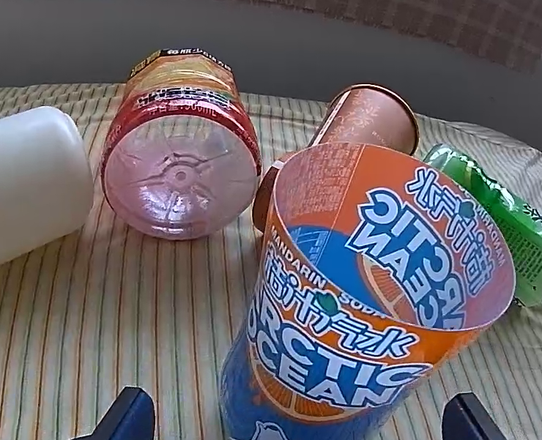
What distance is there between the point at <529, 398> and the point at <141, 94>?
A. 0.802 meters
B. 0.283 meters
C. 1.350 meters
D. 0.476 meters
B.
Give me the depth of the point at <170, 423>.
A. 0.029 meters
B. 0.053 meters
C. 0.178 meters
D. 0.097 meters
C.
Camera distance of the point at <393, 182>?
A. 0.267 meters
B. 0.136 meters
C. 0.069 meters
B.
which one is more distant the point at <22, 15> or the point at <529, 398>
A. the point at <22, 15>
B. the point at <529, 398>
A.
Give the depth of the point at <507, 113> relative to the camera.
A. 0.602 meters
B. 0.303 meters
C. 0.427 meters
A.
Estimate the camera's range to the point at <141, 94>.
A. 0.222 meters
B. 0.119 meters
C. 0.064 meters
A.
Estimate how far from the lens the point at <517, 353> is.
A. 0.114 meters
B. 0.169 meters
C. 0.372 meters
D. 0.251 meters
D.
